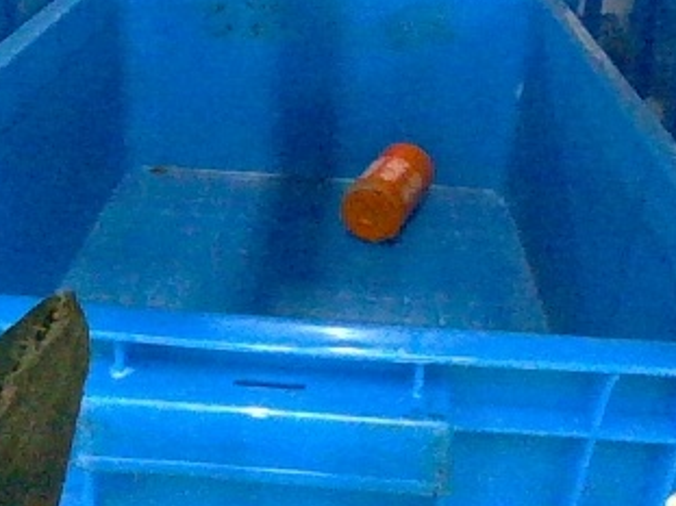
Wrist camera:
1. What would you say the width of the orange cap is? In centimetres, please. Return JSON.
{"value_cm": 4}
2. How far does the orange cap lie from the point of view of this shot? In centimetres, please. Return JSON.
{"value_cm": 59}
